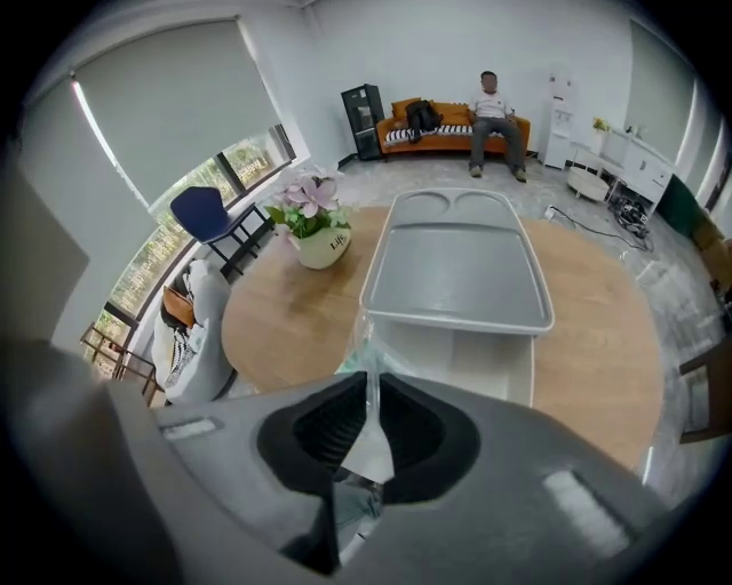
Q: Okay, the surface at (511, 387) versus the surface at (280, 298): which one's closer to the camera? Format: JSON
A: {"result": "surface at (511, 387)"}
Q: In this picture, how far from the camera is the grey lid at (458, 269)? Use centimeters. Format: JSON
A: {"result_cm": 18.0}
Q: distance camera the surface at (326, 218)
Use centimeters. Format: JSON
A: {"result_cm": 27.3}
